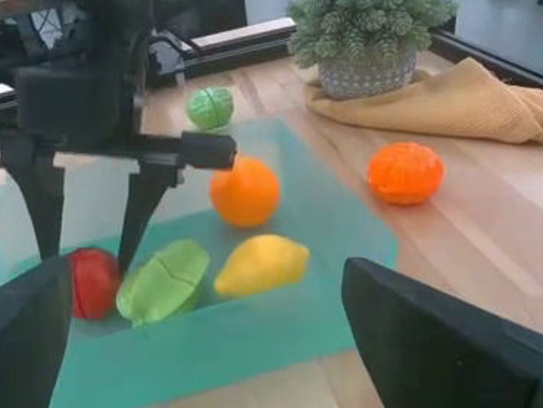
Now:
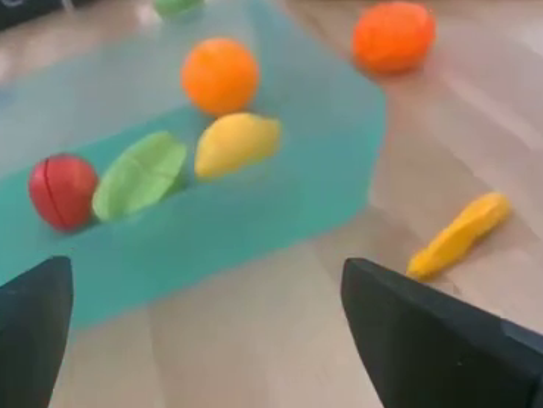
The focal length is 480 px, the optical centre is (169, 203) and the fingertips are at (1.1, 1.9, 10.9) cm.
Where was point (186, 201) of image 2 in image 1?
[210, 314]
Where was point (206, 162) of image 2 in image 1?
[233, 279]
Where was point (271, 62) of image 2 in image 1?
[293, 185]
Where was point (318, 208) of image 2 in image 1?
[330, 332]
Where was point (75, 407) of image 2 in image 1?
out of view
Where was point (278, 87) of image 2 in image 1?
[298, 208]
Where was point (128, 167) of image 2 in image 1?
[155, 270]
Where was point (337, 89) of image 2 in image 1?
[354, 223]
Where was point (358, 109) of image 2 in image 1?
[371, 245]
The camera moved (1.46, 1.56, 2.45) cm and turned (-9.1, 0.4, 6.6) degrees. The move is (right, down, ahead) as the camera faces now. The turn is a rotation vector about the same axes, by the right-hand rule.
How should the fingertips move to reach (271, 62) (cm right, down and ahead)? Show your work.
In image 1: (293, 185)
Lens distortion: small
With the camera's turn undone = (293, 185) rotated by (9.1, -0.4, -6.6) degrees = (285, 93)
Disparity in y = 93 - 62 = 31 px
Pixels from centre = 93 - 203 = -110 px
Depth = (focal length · move down - pixels from centre · move ahead) / disparity = (480 · 1.56 - (-110) · 2.45) / 31 = (748.8 - (-269.5)) / 31 = 1018.3 / 31 = 32.8 cm
Right of the camera = (x - centre x) · depth / focal length = (271 - 169) · 32.8 / 480 = 7.0 cm
Down from the camera = (y - centre y) · depth / focal length = (62 - 203) · 32.8 / 480 = -9.6 cm
From the fingertips = (right, down, depth) - fingertips = (7.0, -9.6, 32.8) - (1.1, 1.9, 10.9) = (5.9, -11.5, 21.9) cm
Would the fingertips close on that exact spot? no
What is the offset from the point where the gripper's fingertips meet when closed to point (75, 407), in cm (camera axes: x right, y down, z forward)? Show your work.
In image 1: out of view, so can't triangulate
Estimated depth ≈ 22.3 cm
Right of the camera = (x - centre x) · depth / focal length = (75 - 169) · 22.3 / 480 = -4.4 cm
Down from the camera = (y - centre y) · depth / focal length = (407 - 203) · 22.3 / 480 = 9.5 cm
From the fingertips = (right, down, depth) - fingertips = (-4.4, 9.5, 22.3) - (1.1, 1.9, 10.9) = (-5.5, 7.6, 11.4) cm
Would the fingertips close on that exact spot? no
